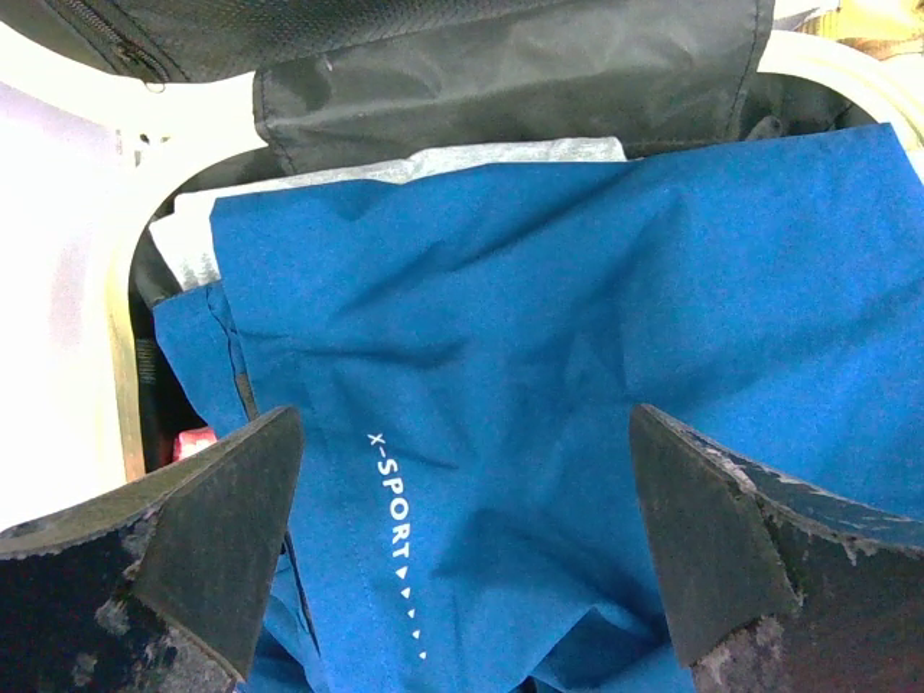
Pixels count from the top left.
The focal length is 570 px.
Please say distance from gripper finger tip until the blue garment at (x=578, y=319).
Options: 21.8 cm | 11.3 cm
11.3 cm
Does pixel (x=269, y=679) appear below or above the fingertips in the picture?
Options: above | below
below
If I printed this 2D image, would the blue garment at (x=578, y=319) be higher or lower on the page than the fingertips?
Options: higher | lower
higher
